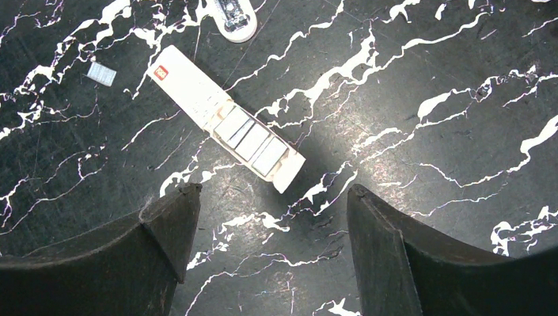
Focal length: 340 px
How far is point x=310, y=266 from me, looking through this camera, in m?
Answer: 0.248 meters
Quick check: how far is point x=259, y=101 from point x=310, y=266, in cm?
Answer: 12.4 centimeters
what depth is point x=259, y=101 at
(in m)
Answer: 0.246 meters
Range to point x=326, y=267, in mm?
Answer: 246 millimeters
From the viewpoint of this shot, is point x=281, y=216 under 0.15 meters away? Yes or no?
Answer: No
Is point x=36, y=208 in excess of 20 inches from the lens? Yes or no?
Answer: No
